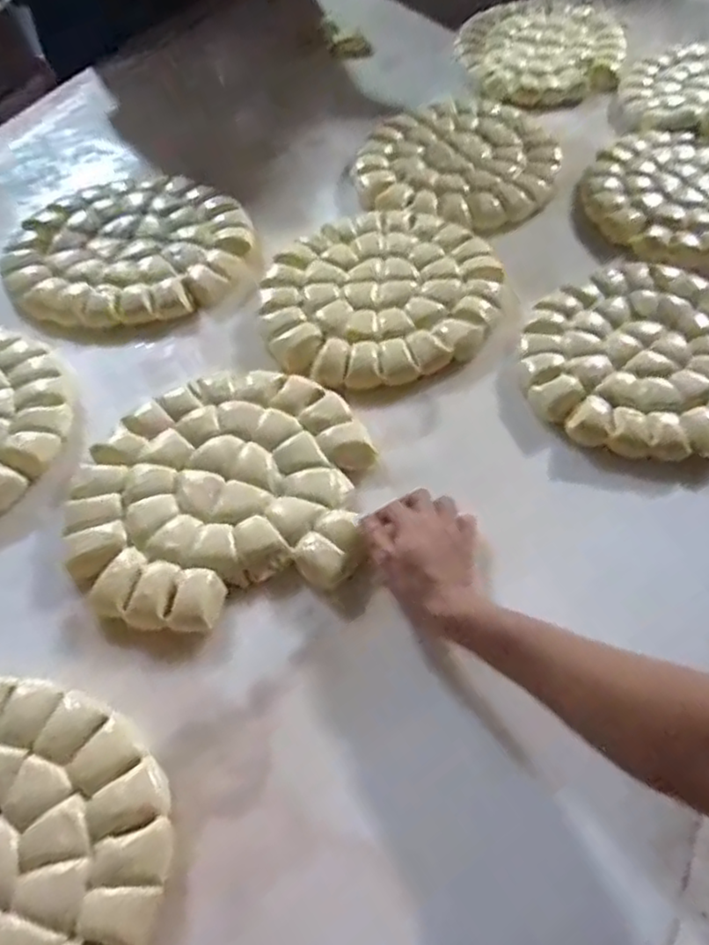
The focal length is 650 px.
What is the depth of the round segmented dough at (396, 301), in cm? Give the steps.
Edge pixels: (259, 301), (502, 301)
Physical span ≈ 28.8 cm
Apparent span = 502 − 259 = 243 px
Distance from the camera = focal length × physical span ÷ apparent span = 650 × 28.8 ÷ 243 = 77.0 cm
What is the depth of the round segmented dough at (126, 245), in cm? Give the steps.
Edge pixels: (0, 273), (255, 236)
Physical span ≈ 32.1 cm
Apparent span = √((255 − 0)² + (273 − 236)²) = 258 px
Distance from the camera = focal length × physical span ÷ apparent span = 650 × 32.1 ÷ 258 = 80.9 cm
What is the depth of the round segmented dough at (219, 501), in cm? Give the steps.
Edge pixels: (64, 516), (359, 516)
Physical span ≈ 27.8 cm
Apparent span = 359 − 64 = 295 px
Distance from the camera = focal length × physical span ÷ apparent span = 650 × 27.8 ÷ 295 = 61.3 cm
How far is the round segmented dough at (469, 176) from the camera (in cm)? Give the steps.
Edge pixels: (360, 148), (554, 192)
Physical span ≈ 28.0 cm
Apparent span = √((554 − 360)² + (192 − 148)²) = 199 px
Distance from the camera = focal length × physical span ÷ apparent span = 650 × 28.0 ÷ 199 = 91.5 cm
